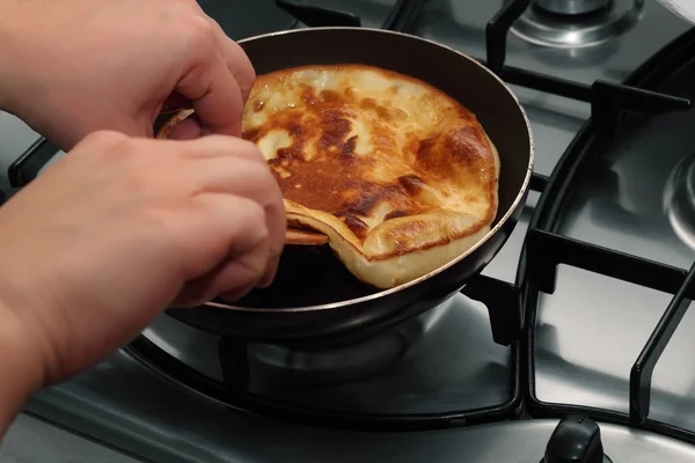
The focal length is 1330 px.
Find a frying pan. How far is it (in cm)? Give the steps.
Location: (316, 270)
Edges: (292, 343), (455, 51)
Apparent size = sqrt((455 - 292)**2 + (343 - 51)**2) = 334 px
Real size ~ 17.0 cm
Distance = focal length * real size / apparent size = 1330 * 17.0 / 334 = 67.7 cm
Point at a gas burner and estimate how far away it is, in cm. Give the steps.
Location: (341, 355)
Edges: (253, 369), (450, 307)
Apparent size = sqrt((450 - 253)**2 + (369 - 307)**2) = 207 px
Real size ~ 10.9 cm
Distance = focal length * real size / apparent size = 1330 * 10.9 / 207 = 70.0 cm
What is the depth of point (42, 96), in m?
0.653
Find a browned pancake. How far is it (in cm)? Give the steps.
Location: (374, 167)
Edges: (254, 88), (483, 234)
Apparent size = sqrt((483 - 254)**2 + (234 - 88)**2) = 272 px
Real size ~ 14.9 cm
Distance = focal length * real size / apparent size = 1330 * 14.9 / 272 = 72.9 cm
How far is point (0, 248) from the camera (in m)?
0.533
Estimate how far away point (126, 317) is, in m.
0.537
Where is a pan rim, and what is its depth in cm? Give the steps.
Location: (443, 266)
Edges: (317, 310), (480, 63)
Apparent size = sqrt((480 - 317)**2 + (310 - 63)**2) = 296 px
Real size ~ 14.6 cm
Distance = focal length * real size / apparent size = 1330 * 14.6 / 296 = 65.6 cm
